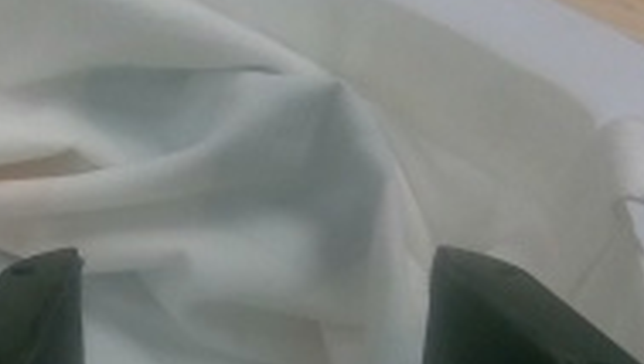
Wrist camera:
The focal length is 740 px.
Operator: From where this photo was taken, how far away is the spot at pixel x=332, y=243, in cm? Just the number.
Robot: 18.0
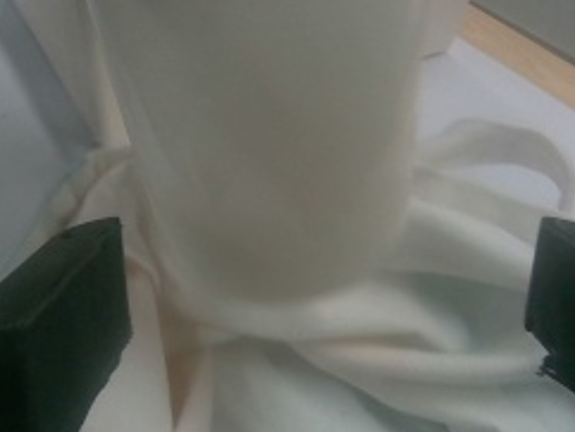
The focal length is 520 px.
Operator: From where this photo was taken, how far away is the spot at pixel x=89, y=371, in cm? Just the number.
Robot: 8.1
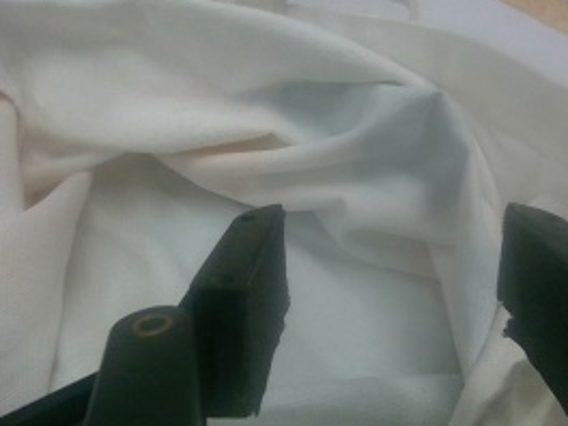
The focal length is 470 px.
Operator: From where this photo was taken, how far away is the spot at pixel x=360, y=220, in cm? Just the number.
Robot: 17.8
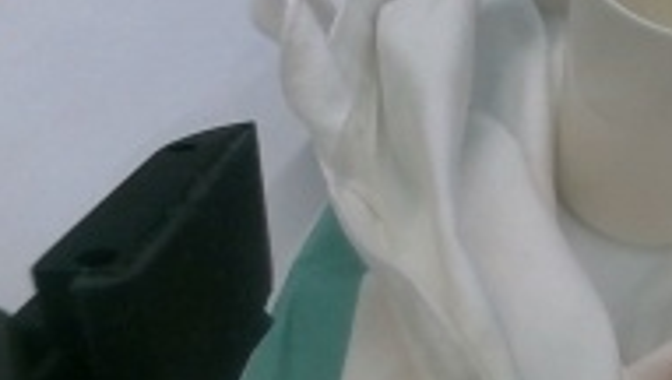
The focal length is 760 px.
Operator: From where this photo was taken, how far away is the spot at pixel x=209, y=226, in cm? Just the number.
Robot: 9.4
